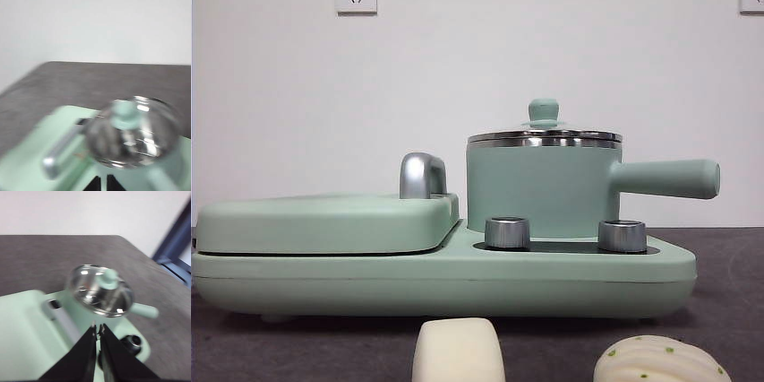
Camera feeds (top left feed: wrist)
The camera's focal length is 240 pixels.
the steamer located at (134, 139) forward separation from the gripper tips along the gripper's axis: 0.264 metres
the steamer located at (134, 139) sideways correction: Right by 0.052 metres
